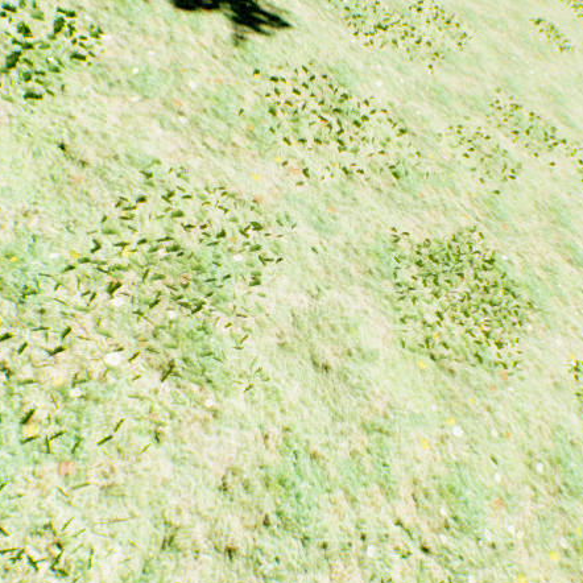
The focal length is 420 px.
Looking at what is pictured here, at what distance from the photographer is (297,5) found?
658 cm

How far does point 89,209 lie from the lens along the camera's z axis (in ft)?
12.2

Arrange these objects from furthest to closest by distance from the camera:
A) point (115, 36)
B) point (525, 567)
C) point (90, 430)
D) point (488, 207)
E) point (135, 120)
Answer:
point (488, 207), point (115, 36), point (135, 120), point (525, 567), point (90, 430)

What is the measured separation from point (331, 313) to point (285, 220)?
3.61 feet

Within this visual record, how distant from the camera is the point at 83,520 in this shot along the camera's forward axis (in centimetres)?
272

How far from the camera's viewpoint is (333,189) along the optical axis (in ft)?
15.9

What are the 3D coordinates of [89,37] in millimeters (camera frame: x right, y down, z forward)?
(-2203, -2789, 4667)

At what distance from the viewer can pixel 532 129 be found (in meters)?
7.44

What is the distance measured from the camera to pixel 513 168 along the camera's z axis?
654 centimetres

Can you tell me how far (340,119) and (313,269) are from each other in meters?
2.53

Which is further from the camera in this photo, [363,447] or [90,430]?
[363,447]

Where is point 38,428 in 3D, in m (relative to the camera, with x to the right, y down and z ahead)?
(-1.61, 0.87, 2.86)

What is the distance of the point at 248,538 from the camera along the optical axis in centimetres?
295

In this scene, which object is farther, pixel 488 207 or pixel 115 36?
pixel 488 207

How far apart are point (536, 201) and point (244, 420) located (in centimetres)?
567

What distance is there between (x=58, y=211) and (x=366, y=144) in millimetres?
3700

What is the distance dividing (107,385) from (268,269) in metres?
1.67

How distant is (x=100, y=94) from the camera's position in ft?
14.3

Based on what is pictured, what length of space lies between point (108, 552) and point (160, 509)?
34cm

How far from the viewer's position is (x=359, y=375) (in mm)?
3822

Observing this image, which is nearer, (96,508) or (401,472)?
(96,508)

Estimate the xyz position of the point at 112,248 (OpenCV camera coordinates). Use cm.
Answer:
(-147, -36, 361)

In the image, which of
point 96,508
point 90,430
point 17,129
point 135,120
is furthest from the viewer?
point 135,120
